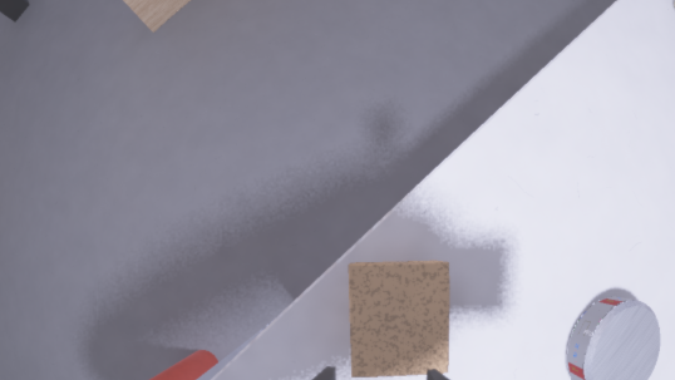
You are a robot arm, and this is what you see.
**The box at <399, 317> — depth? Tell me briefly.**
The box at <399, 317> sits about 204 millimetres away.

**my fingertips and the can: how far apart? Tell me briefly.**
I'd put it at 199 millimetres.

**How much left-right adjustment before the fingers are lined up with the box at <399, 317>? Tell me briefly.**
Looks like 13 millimetres right.

**How big is the sideways gap from the hand to the surface at <393, 353>, and which way? Tell me briefly.**
Roughly 9 millimetres right for the surface at <393, 353>.

**Please say if the surface at <560, 276> is on the left or right of the tool. Tell me briefly.**
Pretty sure it's right.

